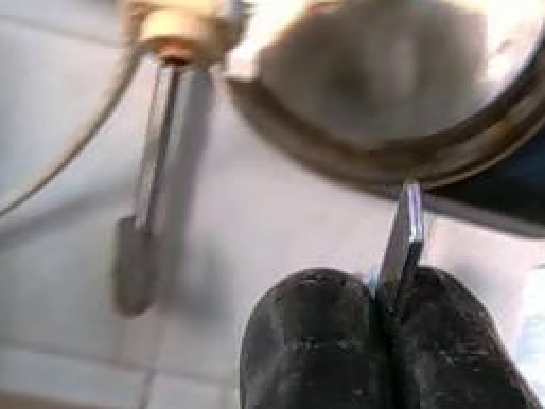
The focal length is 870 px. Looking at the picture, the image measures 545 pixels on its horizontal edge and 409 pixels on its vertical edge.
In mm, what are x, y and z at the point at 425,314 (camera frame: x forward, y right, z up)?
(87, 16, -11)

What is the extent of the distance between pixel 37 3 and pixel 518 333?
418 mm

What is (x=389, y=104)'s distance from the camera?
571 millimetres

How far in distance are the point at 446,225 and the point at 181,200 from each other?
0.665ft

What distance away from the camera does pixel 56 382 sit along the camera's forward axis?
65.1 cm

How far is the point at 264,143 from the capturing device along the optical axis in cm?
63.8

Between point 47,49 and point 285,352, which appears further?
point 47,49

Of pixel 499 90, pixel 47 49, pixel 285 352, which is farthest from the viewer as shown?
pixel 47 49

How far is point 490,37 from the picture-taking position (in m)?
0.551

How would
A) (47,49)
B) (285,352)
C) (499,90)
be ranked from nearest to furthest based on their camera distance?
(285,352), (499,90), (47,49)

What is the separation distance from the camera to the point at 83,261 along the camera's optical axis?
0.640 meters

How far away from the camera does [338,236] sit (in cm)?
65.4

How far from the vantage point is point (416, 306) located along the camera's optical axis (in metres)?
0.089

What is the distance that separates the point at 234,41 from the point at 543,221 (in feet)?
1.004

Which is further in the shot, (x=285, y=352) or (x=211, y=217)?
(x=211, y=217)

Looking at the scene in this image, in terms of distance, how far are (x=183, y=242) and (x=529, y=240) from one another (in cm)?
26.7

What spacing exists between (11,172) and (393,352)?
0.576 metres

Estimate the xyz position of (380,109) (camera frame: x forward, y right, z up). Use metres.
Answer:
(0.572, 0.072, 0.063)

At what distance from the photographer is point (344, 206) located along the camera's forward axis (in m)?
0.651

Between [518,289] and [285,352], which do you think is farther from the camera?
[518,289]

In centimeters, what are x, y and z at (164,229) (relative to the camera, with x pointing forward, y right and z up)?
(64.2, -7.9, -1.9)

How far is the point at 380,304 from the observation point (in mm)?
96

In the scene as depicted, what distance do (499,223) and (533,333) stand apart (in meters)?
0.088
